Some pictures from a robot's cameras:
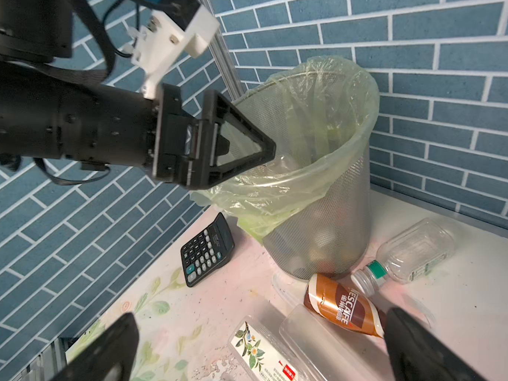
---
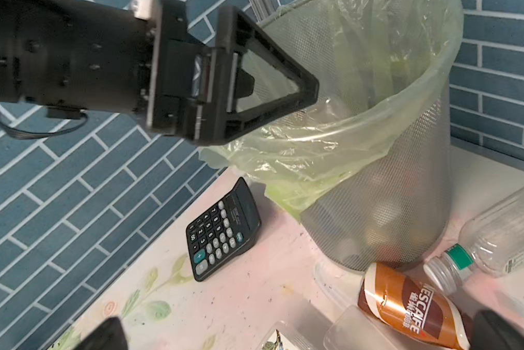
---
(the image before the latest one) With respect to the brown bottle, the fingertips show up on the left side of the frame.
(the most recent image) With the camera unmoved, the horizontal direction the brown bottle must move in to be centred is left.
